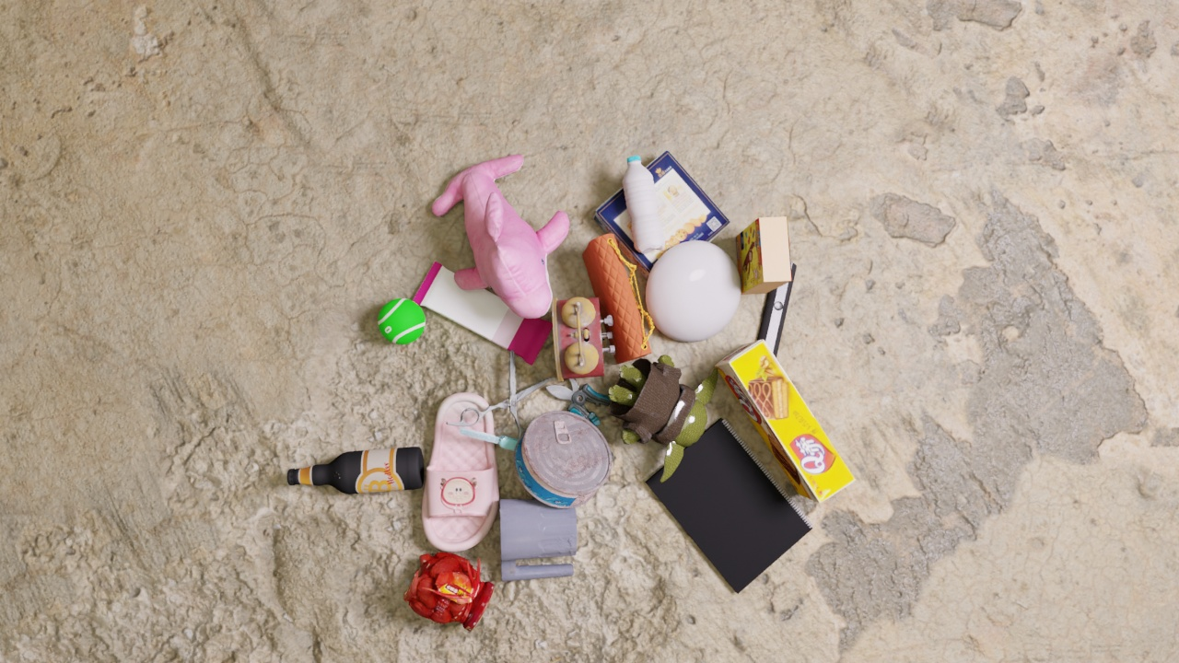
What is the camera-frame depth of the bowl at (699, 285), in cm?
121.1
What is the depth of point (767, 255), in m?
1.184
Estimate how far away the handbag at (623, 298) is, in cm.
119.4
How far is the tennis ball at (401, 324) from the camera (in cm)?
119.2
